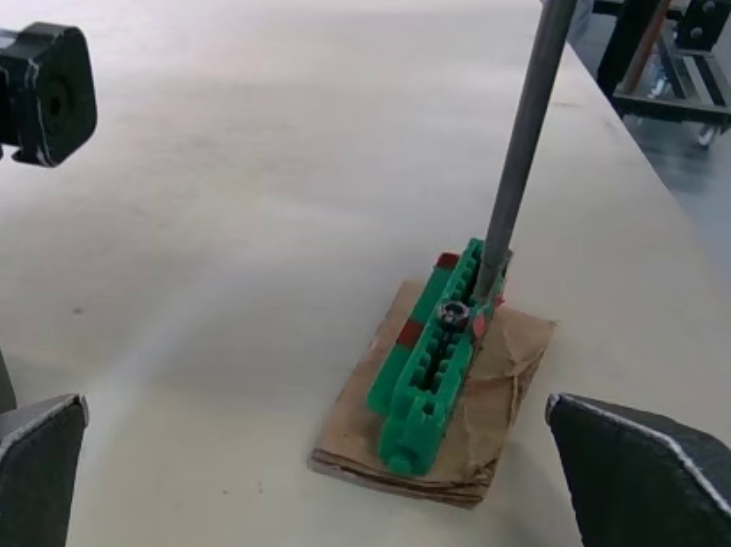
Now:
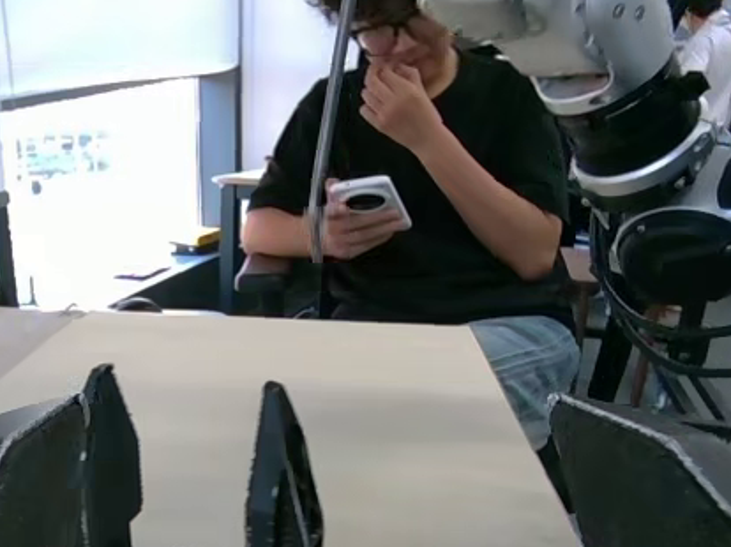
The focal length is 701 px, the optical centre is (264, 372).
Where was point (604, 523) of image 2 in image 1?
on the gripper
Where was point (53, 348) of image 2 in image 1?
out of view
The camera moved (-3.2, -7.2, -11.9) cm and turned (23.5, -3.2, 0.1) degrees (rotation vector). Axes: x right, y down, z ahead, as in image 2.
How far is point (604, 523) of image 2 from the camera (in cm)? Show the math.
Same point in image 1: it moves with the camera, so can't triangulate
Depth ≈ 8.8 cm
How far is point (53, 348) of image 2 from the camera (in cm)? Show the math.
Same point in image 1: out of view, so can't triangulate
Depth ≈ 60.8 cm
